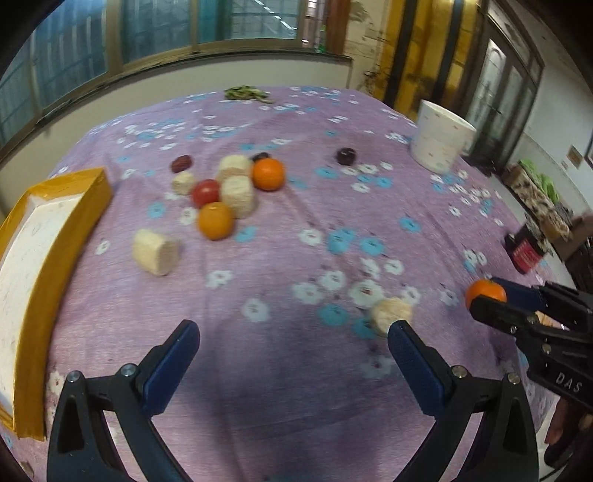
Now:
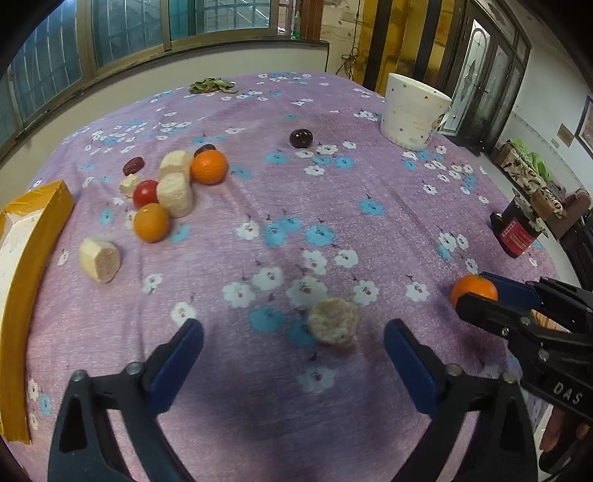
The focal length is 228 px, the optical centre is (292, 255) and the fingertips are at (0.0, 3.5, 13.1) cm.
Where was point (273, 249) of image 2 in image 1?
[336, 255]
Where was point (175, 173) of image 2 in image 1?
[239, 176]
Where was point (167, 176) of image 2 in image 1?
[230, 178]
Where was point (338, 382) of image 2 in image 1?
[394, 370]
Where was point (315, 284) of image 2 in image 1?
[373, 287]
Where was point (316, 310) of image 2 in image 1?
[380, 307]
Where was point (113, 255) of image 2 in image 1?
[174, 249]
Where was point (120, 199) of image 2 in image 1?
[173, 195]
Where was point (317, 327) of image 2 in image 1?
[381, 322]
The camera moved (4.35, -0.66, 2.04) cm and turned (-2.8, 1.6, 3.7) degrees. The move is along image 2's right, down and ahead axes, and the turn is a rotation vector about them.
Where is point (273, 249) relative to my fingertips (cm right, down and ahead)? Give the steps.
In image 1: (336, 255)
Lens distortion: small
With the camera's turn undone = (336, 255) rotated by (2.8, -1.6, -3.7) degrees = (329, 241)
Parallax in x = 329 - 273 = 56 px
Pixels from centre = 329 - 292 = 37 px
Depth = (focal length × move right - pixels from centre × move ahead) / parallax = (228 × 4.35 - 37 × 2.04) / 56 = (991.8 - 75.48) / 56 = 916.32 / 56 = 16.4 cm
Right of the camera = (x - centre x) × depth / focal length = (273 - 292) × 16.4 / 228 = -1.4 cm
Down from the camera = (y - centre y) × depth / focal length = (249 - 255) × 16.4 / 228 = -0.4 cm
Offset = (right, down, depth) - fingertips = (-1.4, -0.4, 16.4) - (0.0, 3.5, 13.1) = (-1.4, -3.9, 3.3) cm
Between the fingers? no
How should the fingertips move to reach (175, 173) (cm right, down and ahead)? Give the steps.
In image 1: (239, 176)
Lens distortion: too large to triangulate
Estimated depth ≈ 17.0 cm
Right of the camera ≈ -10.2 cm
Down from the camera ≈ -7.1 cm
Offset = (right, down, depth) - fingertips = (-10.2, -7.1, 17.0) - (0.0, 3.5, 13.1) = (-10.2, -10.6, 3.9) cm
Between the fingers? no
